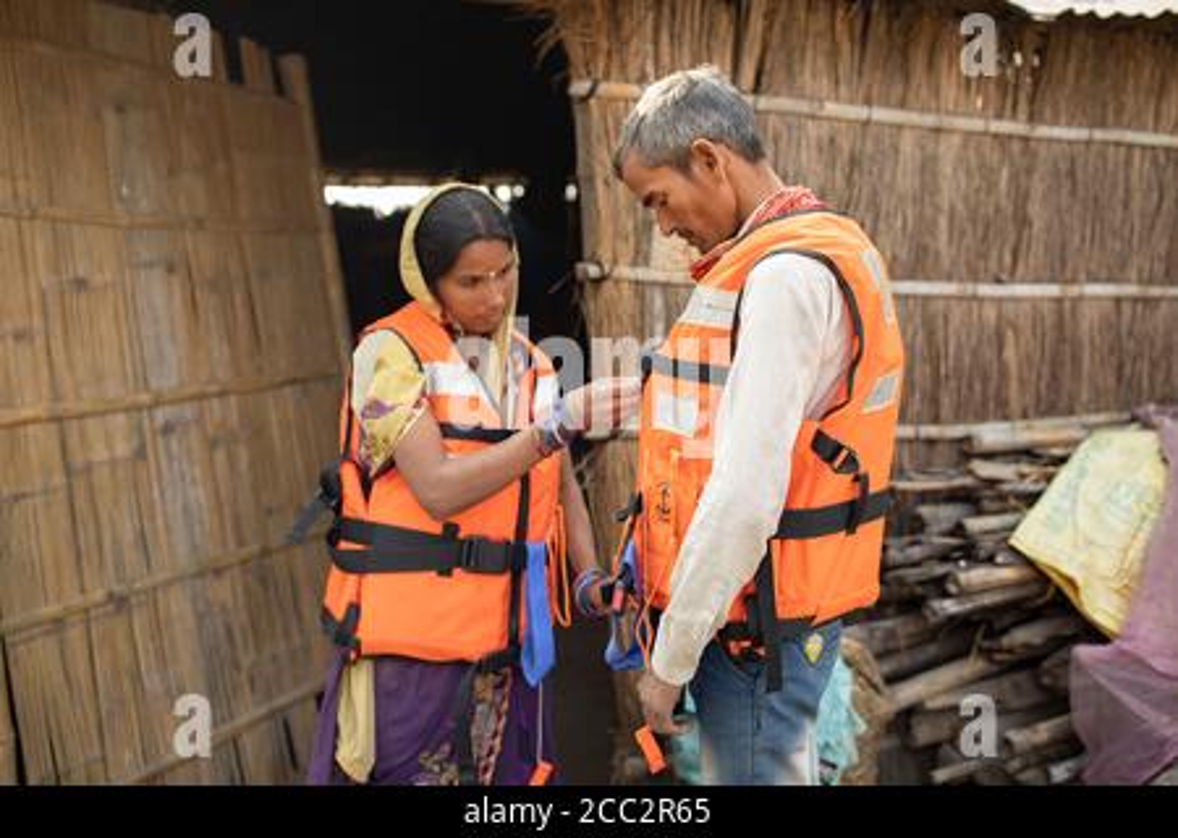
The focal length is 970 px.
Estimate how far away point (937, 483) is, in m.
3.93
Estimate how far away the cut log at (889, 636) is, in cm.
381.8
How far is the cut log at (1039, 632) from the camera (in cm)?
365.4
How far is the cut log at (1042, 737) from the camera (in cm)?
353.1
